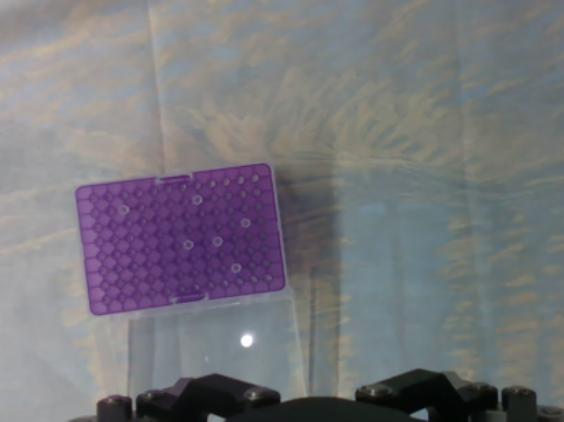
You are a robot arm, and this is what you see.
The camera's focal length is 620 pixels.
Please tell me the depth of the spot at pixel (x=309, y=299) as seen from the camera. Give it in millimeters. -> 424 millimeters.
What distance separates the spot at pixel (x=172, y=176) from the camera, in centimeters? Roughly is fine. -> 38 centimeters.
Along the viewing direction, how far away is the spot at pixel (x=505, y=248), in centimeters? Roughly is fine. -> 42 centimeters.
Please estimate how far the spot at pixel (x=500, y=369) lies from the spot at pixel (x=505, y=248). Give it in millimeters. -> 83 millimeters.
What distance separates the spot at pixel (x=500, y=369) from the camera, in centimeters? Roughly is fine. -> 42 centimeters.
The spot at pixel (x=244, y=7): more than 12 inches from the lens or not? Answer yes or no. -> Yes.
